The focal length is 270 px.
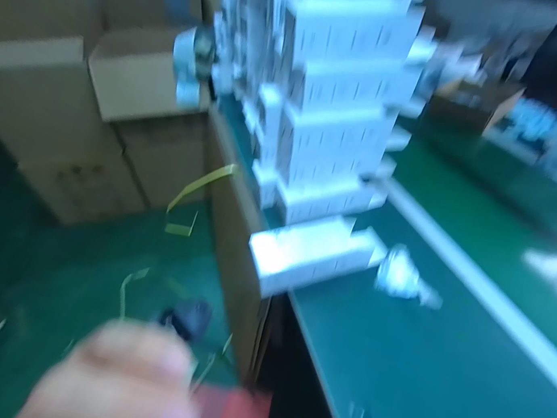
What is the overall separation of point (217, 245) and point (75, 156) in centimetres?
77.3

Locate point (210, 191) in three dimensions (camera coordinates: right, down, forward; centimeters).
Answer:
(-34.4, -8.7, 138.5)

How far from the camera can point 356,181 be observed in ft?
1.798

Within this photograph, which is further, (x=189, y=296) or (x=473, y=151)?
(x=189, y=296)

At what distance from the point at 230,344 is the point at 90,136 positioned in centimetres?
111.1

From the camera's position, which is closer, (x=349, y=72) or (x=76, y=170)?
(x=349, y=72)

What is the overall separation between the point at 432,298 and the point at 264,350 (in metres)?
0.732

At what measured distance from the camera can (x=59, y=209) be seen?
4.553 ft

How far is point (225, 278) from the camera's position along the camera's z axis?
1.348 m

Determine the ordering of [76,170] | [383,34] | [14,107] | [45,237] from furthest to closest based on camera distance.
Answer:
[45,237] > [76,170] > [14,107] > [383,34]

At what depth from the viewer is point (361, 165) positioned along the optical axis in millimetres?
533

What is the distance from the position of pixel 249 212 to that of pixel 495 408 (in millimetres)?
527

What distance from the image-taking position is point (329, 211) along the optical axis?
55.8 centimetres

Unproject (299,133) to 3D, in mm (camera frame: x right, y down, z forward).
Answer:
(35, -126, 454)

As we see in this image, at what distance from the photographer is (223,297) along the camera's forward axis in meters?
1.331

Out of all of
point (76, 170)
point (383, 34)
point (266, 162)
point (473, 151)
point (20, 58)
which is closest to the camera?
point (383, 34)

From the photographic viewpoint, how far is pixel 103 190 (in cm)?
140.2

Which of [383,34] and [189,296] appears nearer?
[383,34]

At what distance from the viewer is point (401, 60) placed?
425mm

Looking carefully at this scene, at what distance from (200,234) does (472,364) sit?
3.903ft

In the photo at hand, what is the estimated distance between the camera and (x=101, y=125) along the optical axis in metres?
1.223

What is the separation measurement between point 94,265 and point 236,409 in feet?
3.956

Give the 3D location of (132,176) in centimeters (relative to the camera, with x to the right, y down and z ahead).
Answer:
(-77.3, -17.2, 144.4)
